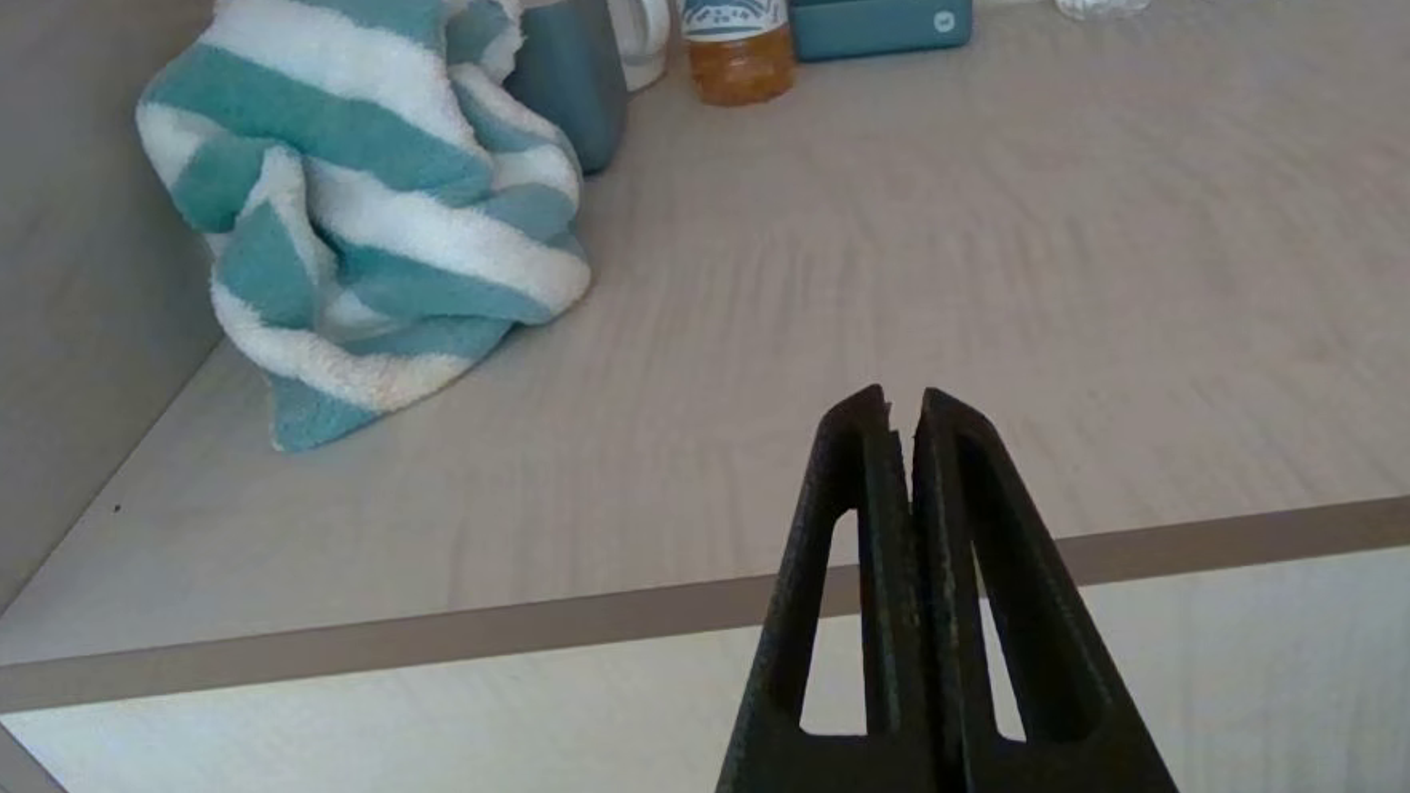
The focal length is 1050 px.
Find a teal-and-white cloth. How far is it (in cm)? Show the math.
Position in the image: (368, 176)
Edges: (207, 236), (518, 103)
Apparent size = sqrt((518 - 207)**2 + (236 - 103)**2) = 338 px
Actual size ~ 13.5 cm
Depth = focal length * actual size / apparent size = 1050 * 13.5 / 338 = 41.9 cm
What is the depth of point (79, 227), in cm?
37.6
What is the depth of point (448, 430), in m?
0.378
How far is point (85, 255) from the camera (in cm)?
37.8
